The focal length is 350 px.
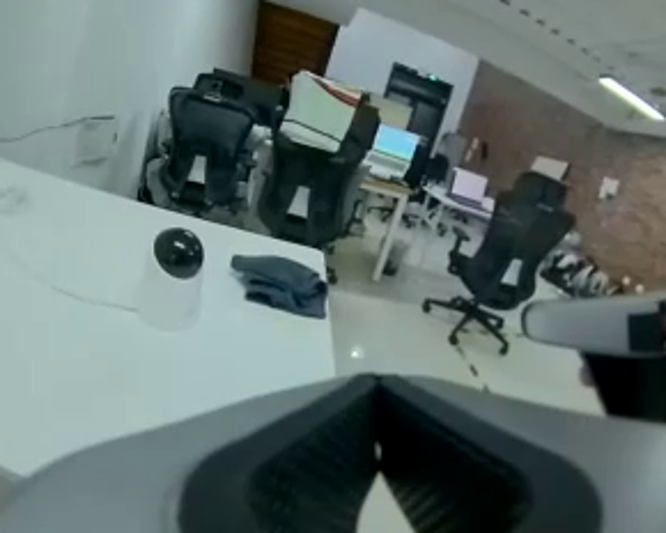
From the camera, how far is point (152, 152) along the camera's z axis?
6.765ft

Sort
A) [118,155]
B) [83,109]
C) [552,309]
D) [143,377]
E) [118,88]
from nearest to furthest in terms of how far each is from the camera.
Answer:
[552,309], [143,377], [83,109], [118,88], [118,155]

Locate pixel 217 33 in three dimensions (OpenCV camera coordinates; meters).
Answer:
(-1.201, -2.262, 2.890)

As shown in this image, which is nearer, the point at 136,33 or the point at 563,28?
the point at 136,33

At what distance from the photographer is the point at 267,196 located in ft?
6.055

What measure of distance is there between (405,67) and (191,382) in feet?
19.055

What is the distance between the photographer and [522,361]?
2.031m

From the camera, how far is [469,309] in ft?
7.226

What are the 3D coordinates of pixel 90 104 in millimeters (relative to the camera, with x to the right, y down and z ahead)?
(-1008, -622, 1176)

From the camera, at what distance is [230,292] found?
51.2 cm

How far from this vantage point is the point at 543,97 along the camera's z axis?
207.11 inches

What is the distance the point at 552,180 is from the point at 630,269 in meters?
3.493

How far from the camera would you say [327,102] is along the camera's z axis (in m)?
1.463

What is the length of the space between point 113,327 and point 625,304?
0.452 meters

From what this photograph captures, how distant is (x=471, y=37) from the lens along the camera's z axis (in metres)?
3.233

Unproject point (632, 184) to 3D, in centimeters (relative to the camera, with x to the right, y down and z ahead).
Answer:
(414.2, -99.0, 373.2)

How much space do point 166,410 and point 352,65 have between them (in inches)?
224.43

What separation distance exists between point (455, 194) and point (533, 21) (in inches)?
91.26

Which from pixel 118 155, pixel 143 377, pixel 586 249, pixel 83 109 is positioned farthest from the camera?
pixel 586 249

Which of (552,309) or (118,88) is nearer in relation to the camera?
(552,309)

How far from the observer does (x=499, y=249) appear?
6.035 ft

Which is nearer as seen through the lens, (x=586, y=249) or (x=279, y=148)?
(x=279, y=148)

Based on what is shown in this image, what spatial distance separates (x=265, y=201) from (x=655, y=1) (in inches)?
124.08
